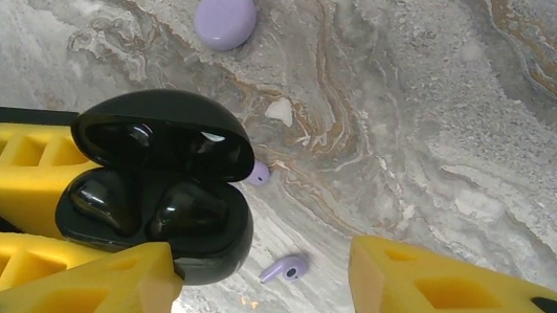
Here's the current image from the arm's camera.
Question: If the black earbud @ (104, 194) were pushed sideways toward the image's middle, would it go left or right?
(1) left
(2) right
Answer: (2)

Question: Should I advise someone starting from the black earbud @ (104, 194) to search to the left in the image for the pale purple earbud @ (292, 267)?
(1) yes
(2) no
Answer: (2)

Question: After applying np.flipud to the image, which would appear higher, the pale purple earbud @ (292, 267) or the black earbud @ (104, 194)?
(1) the pale purple earbud
(2) the black earbud
Answer: (1)

Question: If a photographer sorted just the black earbud @ (104, 194) and the pale purple earbud @ (292, 267) into near and far layers, would the pale purple earbud @ (292, 267) go in the foreground or the background?
(1) the background
(2) the foreground
Answer: (1)

Question: If a lamp at the camera lit two equally pale objects, which would get more light, the black earbud @ (104, 194) or the pale purple earbud @ (292, 267)?
(1) the black earbud
(2) the pale purple earbud
Answer: (1)

